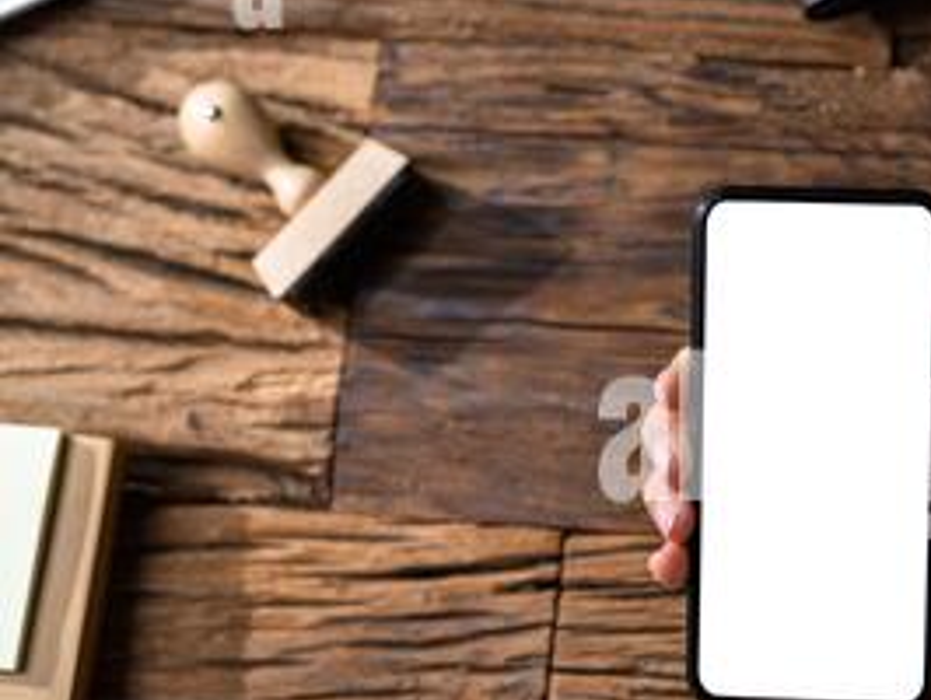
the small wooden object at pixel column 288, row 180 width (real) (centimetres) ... 6.5
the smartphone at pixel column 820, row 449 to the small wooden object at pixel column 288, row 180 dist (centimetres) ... 19.1
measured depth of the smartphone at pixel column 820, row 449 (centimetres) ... 69.2
